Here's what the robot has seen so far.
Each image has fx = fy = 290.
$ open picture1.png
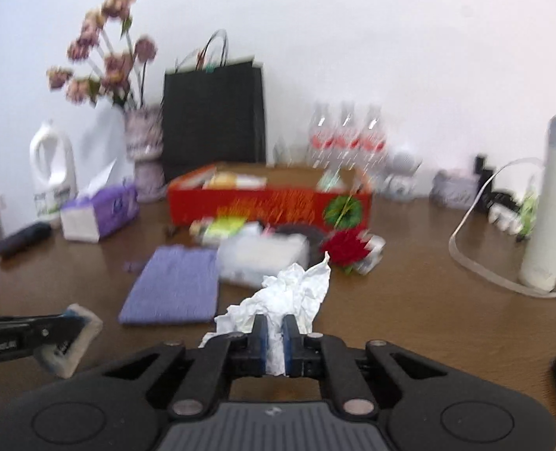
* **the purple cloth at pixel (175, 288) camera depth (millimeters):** 292
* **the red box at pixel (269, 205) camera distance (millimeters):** 443
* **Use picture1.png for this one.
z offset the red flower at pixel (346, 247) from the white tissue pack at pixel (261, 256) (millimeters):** 46
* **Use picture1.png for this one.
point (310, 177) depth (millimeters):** 634
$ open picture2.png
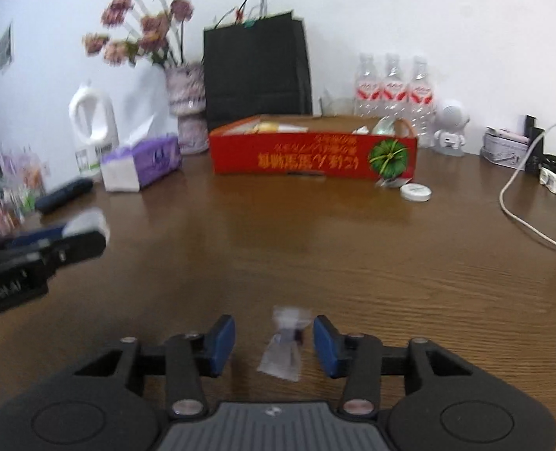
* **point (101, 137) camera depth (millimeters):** 561
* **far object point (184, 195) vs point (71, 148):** point (71, 148)
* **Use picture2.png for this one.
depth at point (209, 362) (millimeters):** 85
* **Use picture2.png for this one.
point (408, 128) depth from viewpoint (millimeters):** 458
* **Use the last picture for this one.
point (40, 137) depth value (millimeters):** 1227
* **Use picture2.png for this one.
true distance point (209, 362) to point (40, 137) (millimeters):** 1878
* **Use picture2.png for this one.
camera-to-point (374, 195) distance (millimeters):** 362
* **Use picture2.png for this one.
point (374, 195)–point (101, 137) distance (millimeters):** 591
